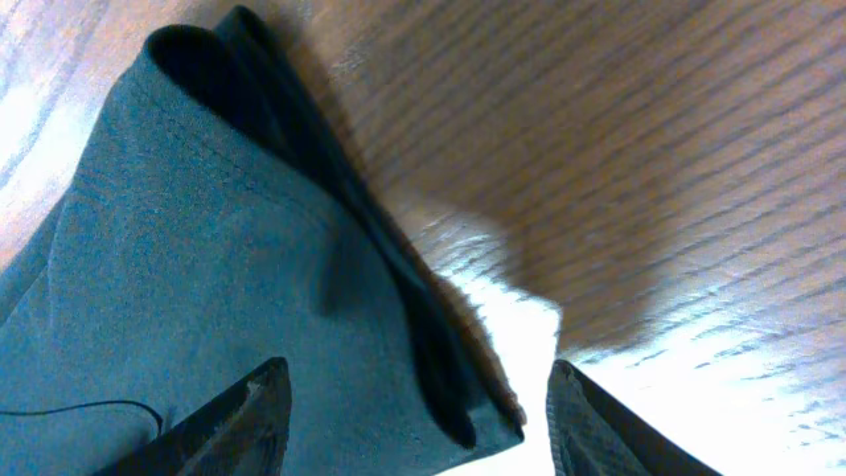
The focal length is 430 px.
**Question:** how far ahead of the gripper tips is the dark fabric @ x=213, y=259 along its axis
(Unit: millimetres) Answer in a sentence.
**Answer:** Projected onto the approach axis, the distance from the fingertips to the dark fabric @ x=213, y=259 comes to 36 mm.

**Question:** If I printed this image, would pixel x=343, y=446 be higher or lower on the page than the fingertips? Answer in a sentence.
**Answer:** Pixel x=343, y=446 is lower in the image.

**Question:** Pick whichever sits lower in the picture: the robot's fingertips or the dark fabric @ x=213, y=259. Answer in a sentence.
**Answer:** The robot's fingertips are lower in the picture.

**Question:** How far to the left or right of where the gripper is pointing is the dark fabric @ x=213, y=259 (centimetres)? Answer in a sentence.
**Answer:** Relative to the jaws, the side-to-side position of the dark fabric @ x=213, y=259 is 5.9 cm to the left.

